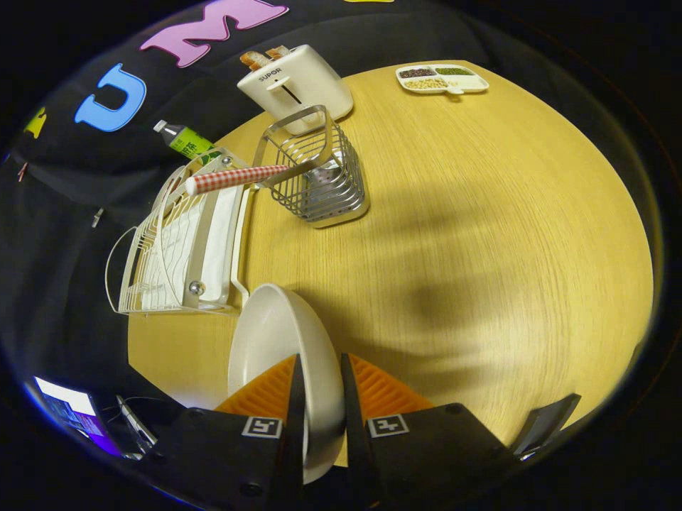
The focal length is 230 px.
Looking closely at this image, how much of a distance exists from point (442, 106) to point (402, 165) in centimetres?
14.8

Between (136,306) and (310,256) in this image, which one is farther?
(136,306)

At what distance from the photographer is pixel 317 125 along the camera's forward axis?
30.4 centimetres

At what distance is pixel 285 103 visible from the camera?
259 millimetres

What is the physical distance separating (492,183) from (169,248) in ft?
1.890

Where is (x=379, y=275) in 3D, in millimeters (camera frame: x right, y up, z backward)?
(34, -19, -200)

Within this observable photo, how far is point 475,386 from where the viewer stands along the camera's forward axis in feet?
0.413

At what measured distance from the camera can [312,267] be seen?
237 mm

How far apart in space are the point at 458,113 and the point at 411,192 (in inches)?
6.73

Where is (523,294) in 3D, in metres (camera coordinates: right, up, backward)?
(0.141, -0.031, -0.135)

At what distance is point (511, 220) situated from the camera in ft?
0.519

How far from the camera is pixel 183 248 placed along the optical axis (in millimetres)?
375

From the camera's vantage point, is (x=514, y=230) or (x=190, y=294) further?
(x=190, y=294)

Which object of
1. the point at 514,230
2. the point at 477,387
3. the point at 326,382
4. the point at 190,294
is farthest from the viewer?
the point at 190,294

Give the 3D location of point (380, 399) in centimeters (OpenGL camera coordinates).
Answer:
(1.9, -7.3, -8.5)

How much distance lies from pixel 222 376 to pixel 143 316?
453 mm

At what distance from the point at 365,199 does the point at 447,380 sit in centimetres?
19.8

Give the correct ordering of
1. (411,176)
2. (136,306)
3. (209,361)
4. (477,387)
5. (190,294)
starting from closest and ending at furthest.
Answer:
(477,387) → (190,294) → (411,176) → (209,361) → (136,306)

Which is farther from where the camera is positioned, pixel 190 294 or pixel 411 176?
pixel 411 176

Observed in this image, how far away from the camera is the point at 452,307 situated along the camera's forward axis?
16.0 cm

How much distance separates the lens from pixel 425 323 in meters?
0.166

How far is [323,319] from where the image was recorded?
0.684 feet

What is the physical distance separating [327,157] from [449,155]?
0.141 m
